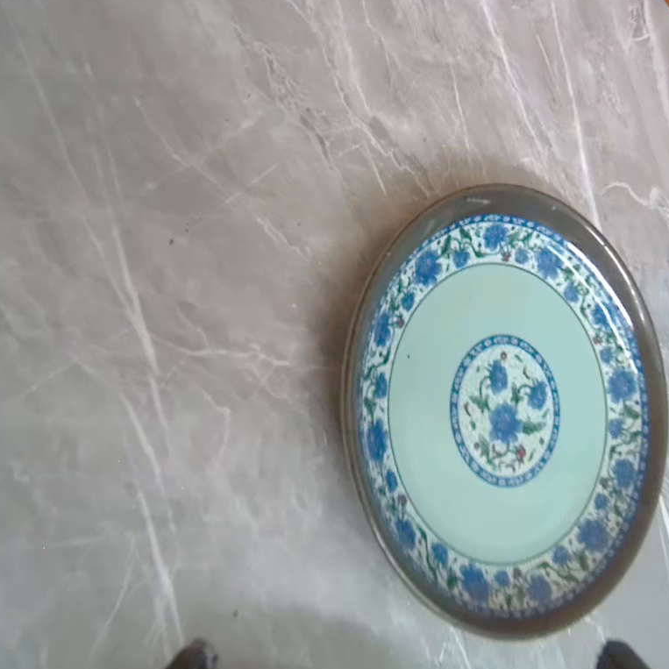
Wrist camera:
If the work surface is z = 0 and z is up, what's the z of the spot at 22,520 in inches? 0.0 inches
